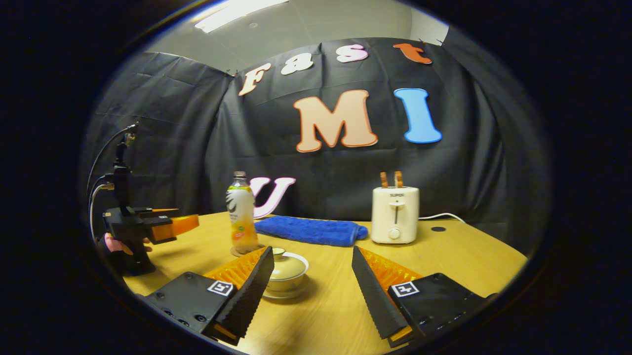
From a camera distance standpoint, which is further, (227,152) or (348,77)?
(227,152)

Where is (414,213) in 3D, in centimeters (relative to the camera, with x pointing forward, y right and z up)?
(35.9, 26.4, -9.9)

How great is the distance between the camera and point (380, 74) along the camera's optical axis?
60.5 cm

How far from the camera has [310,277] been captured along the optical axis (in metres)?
0.253

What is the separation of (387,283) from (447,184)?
27.44 inches

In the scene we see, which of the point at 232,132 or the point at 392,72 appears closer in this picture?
the point at 392,72

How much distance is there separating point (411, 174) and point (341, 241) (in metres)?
0.453

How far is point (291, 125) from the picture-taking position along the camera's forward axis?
2.756 ft

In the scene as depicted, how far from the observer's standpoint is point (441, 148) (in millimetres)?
526

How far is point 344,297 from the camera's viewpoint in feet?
0.602

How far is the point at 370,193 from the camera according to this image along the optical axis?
2.296 feet

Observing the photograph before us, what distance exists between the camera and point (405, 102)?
0.577 m

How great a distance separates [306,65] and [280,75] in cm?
21.2

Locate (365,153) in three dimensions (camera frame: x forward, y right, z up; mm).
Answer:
(688, 226, 148)

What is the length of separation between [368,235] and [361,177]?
32.3 centimetres

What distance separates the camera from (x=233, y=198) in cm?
32.7

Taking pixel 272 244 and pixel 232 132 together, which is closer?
pixel 272 244

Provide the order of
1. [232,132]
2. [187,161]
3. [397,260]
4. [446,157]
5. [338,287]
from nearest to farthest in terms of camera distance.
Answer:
1. [338,287]
2. [397,260]
3. [446,157]
4. [187,161]
5. [232,132]

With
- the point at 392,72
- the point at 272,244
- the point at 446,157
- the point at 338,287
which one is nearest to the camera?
the point at 338,287

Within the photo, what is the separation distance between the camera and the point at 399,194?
372 millimetres

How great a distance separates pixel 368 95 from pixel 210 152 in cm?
116.7

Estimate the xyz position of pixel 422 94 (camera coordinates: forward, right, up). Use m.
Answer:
(0.530, 0.518, 0.480)

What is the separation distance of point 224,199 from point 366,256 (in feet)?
3.776
